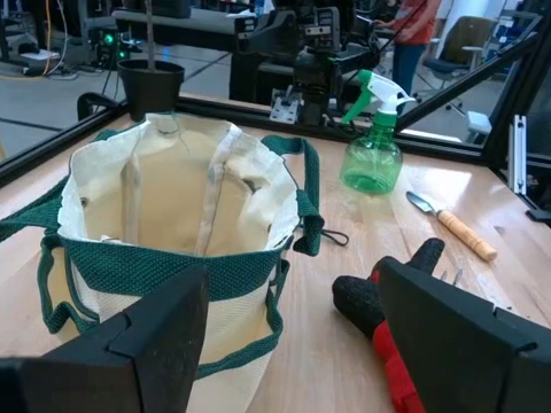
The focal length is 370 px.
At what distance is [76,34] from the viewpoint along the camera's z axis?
181.71 inches

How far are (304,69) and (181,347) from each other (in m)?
0.691

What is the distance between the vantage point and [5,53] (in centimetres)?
413.4

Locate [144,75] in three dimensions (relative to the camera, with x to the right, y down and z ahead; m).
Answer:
(-0.230, -0.229, 0.637)

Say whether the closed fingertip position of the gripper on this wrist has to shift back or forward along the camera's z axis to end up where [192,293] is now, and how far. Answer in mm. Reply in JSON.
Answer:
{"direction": "back", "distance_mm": 24}

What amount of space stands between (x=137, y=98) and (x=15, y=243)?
0.395 meters

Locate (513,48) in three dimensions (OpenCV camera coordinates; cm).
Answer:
(41.6, -27.6, 66.9)

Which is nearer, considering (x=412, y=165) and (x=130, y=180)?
(x=130, y=180)

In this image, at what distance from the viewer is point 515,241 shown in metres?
0.504

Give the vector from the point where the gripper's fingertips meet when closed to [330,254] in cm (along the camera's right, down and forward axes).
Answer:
(5.5, 3.3, 30.5)

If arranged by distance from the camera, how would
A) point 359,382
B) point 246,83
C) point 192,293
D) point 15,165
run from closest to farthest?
point 192,293 < point 359,382 < point 15,165 < point 246,83

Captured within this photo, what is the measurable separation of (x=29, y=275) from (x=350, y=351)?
28.3 centimetres

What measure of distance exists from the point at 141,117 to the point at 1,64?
473.3 centimetres

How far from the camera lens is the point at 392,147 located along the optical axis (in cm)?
56.5

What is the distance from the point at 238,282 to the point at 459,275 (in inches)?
13.56

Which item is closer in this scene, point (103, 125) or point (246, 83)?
point (103, 125)

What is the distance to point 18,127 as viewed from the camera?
2.803m

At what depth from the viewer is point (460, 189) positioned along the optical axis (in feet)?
2.082

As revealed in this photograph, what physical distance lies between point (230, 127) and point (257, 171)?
0.144ft

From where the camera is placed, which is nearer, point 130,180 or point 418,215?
point 130,180

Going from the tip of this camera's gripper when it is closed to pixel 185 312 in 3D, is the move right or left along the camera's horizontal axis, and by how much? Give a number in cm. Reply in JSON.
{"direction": "left", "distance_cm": 2.4}

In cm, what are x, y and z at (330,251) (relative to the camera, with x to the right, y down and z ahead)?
(6.0, 5.0, 41.7)

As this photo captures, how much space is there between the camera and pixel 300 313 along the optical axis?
327 millimetres

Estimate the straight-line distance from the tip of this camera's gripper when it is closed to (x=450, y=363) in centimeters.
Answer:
4.8

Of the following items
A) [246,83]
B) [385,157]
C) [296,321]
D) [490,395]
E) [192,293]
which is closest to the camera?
[490,395]

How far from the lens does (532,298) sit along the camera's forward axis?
15.64 inches

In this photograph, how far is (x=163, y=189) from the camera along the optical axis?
0.999 feet
